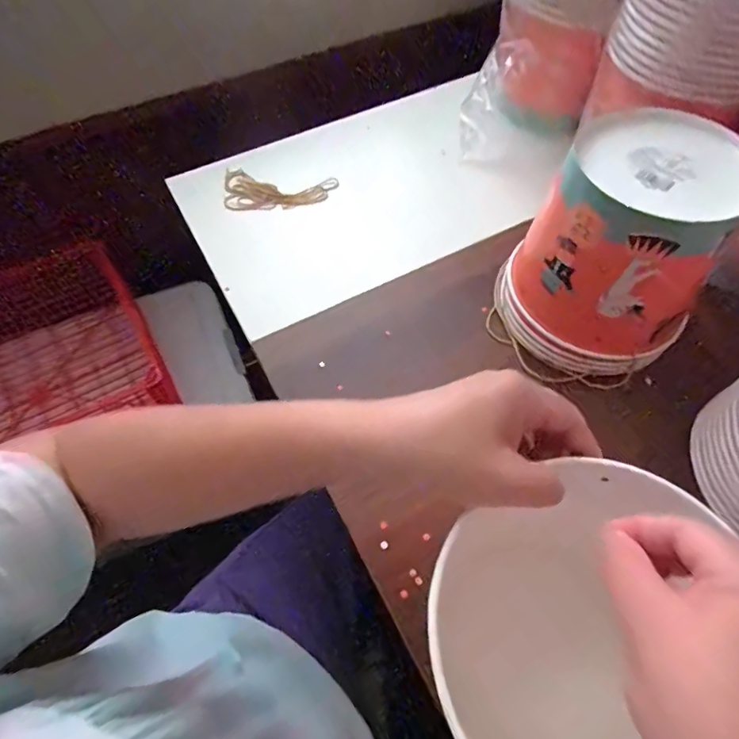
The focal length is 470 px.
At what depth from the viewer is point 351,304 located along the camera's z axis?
47.3 centimetres

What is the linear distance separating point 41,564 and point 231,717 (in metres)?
0.161

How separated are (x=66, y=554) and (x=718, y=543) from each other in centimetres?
29.5

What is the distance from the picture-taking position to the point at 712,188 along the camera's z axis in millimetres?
331

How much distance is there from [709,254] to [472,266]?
0.710ft

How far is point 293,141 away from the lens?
61.5 cm

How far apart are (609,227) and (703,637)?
0.850ft

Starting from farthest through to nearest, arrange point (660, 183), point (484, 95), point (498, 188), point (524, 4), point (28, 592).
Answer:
1. point (498, 188)
2. point (484, 95)
3. point (524, 4)
4. point (660, 183)
5. point (28, 592)

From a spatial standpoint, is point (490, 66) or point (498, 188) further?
point (498, 188)

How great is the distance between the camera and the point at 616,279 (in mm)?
351

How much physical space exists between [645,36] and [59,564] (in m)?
0.610

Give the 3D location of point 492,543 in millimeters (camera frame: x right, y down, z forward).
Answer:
(92, 130, 353)

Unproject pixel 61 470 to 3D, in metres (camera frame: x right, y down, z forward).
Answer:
(-0.167, 0.055, 0.257)

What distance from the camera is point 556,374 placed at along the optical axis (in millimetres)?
428

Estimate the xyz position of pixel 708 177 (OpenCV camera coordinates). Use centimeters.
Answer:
(24.2, -13.7, 33.9)

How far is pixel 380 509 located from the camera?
1.219 feet

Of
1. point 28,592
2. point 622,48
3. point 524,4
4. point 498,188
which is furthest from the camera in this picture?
point 498,188

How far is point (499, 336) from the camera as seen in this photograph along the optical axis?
1.535 feet

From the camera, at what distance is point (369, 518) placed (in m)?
0.369

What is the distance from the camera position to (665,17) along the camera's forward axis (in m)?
0.422

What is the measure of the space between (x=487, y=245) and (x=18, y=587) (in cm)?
47.0

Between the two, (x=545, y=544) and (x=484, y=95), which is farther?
(x=484, y=95)

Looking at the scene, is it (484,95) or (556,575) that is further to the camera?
(484,95)
